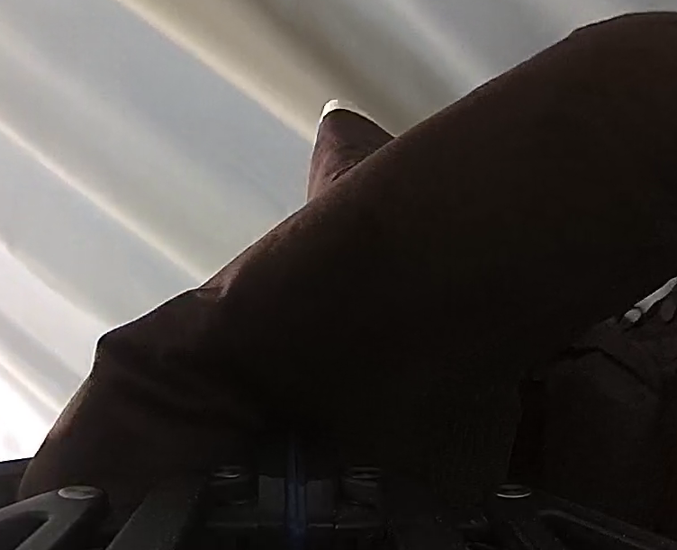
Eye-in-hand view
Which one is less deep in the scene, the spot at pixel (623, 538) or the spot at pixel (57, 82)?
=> spot at pixel (623, 538)
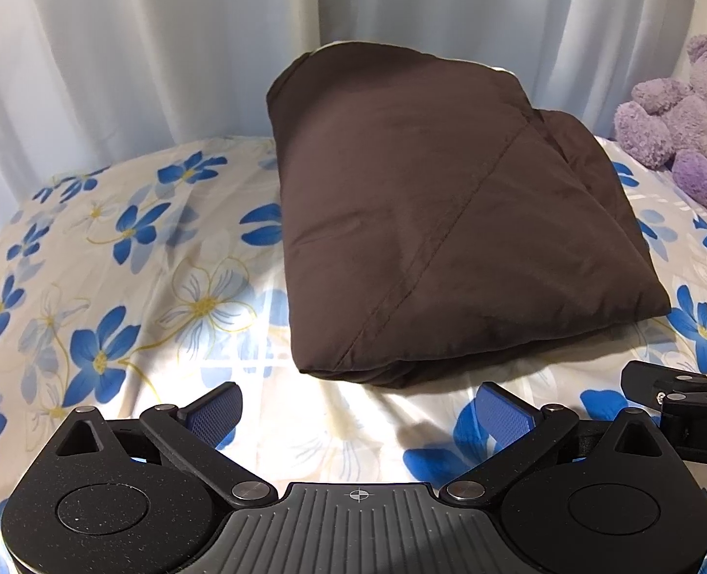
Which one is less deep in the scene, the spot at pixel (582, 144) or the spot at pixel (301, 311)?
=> spot at pixel (301, 311)
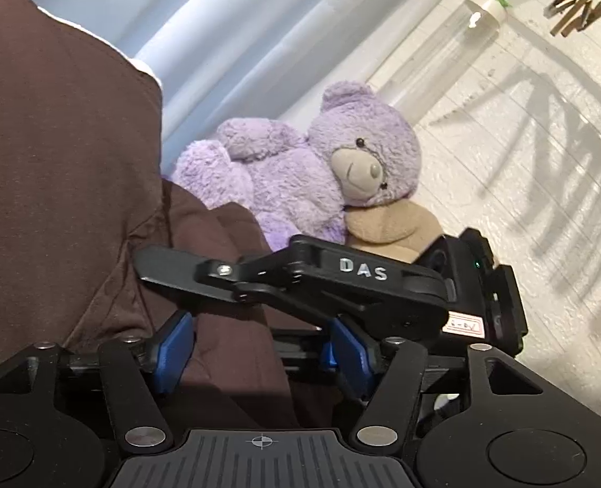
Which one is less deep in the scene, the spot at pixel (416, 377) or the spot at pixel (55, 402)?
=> spot at pixel (55, 402)
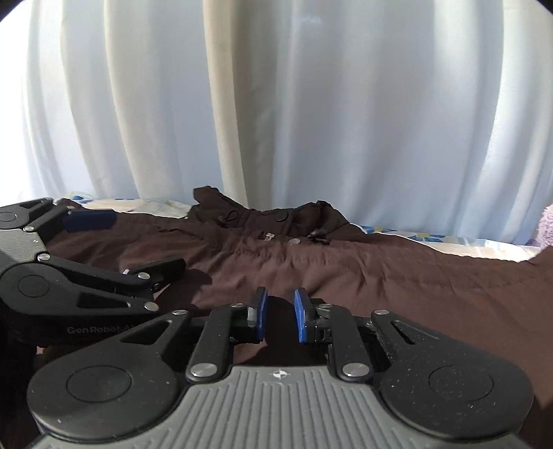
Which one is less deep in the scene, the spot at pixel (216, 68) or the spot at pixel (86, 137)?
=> spot at pixel (216, 68)
